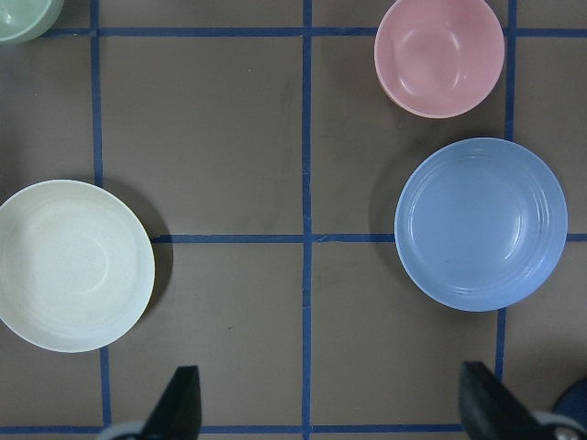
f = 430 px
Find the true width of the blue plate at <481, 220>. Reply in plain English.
I'd put it at 7.7 inches.
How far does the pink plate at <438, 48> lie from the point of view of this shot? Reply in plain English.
About 19.2 inches.
